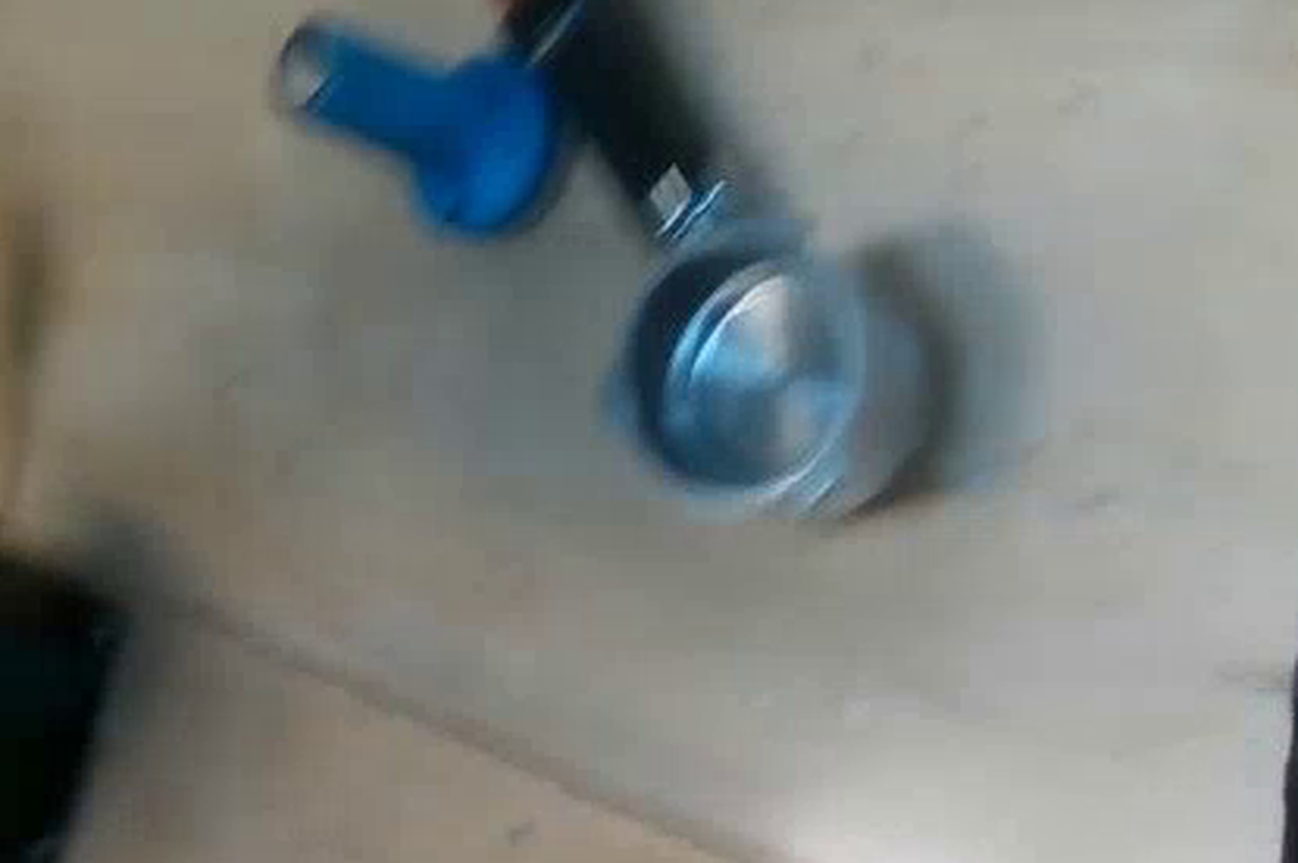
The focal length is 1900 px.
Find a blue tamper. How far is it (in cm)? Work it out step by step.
Pixel: (433, 123)
Edge pixels: (281, 106), (564, 158)
Size in the image = sqrt((564 - 281)^2 + (158 - 106)^2) = 288 px
Physical size ≈ 7.3 cm
Depth = focal length * physical size / size in the image = 1900 * 7.3 / 288 = 48.2 cm
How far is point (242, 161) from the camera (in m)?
0.586
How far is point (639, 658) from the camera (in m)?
0.438
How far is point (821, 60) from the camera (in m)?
0.437
